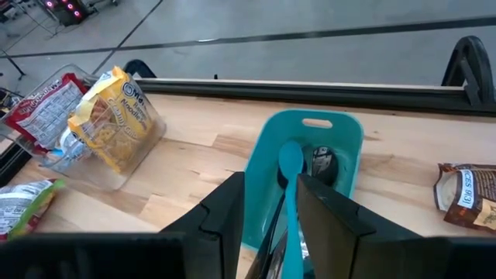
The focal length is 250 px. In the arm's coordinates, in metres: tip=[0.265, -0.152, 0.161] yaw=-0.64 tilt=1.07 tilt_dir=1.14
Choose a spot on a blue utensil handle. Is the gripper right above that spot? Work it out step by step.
Blue utensil handle: pixel (293, 260)
Spot straight below the gripper: (324, 268)
Error right in the picture ≈ -0.015 m
Error up in the picture ≈ -0.006 m (as if seen from straight overhead; perspective puts the point's pixel above the landing spot)
Picture right, in the arm's axes = (cos(yaw), sin(yaw)) = (cos(-0.64), sin(-0.64)) = (0.802, -0.597)
Picture up, in the arm's axes = (-sin(yaw), cos(yaw)) = (0.597, 0.802)
Move = error right × picture right + error up × picture up = -0.015 × (0.802, -0.597) + (-0.006) × (0.597, 0.802) = (-0.016, 0.004) m
New position = tip + move = (0.265, -0.152) + (-0.016, 0.004) = (0.249, -0.148) m
Length of the move = √((-0.016)² + 0.004²) = 0.016 m
Lined up (within 0.02 m)? 0.016 < 0.02, so yes
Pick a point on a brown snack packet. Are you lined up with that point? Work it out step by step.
Brown snack packet: pixel (466, 184)
Spot straight below the gripper: (324, 268)
Error right in the picture ≈ 0.128 m
Error up in the picture ≈ 0.048 m
Picture right, in the arm's axes = (cos(yaw), sin(yaw)) = (cos(-0.64), sin(-0.64)) = (0.802, -0.597)
Picture up, in the arm's axes = (-sin(yaw), cos(yaw)) = (0.597, 0.802)
Move = error right × picture right + error up × picture up = 0.128 × (0.802, -0.597) + 0.048 × (0.597, 0.802) = (0.131, -0.038) m
New position = tip + move = (0.265, -0.152) + (0.131, -0.038) = (0.396, -0.190) m
Length of the move = √(0.131² + (-0.038)²) = 0.136 m
Lined up (within 0.02 m)? 0.136 ≥ 0.02, so no
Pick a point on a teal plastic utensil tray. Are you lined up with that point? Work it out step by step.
Teal plastic utensil tray: pixel (319, 128)
Spot straight below the gripper: (324, 268)
Error right in the picture ≈ 0.024 m
Error up in the picture ≈ 0.139 m
Picture right, in the arm's axes = (cos(yaw), sin(yaw)) = (cos(-0.64), sin(-0.64)) = (0.802, -0.597)
Picture up, in the arm's axes = (-sin(yaw), cos(yaw)) = (0.597, 0.802)
Move = error right × picture right + error up × picture up = 0.024 × (0.802, -0.597) + 0.139 × (0.597, 0.802) = (0.102, 0.097) m
New position = tip + move = (0.265, -0.152) + (0.102, 0.097) = (0.367, -0.055) m
Length of the move = √(0.102² + 0.097²) = 0.141 m
Lined up (within 0.02 m)? 0.141 ≥ 0.02, so no
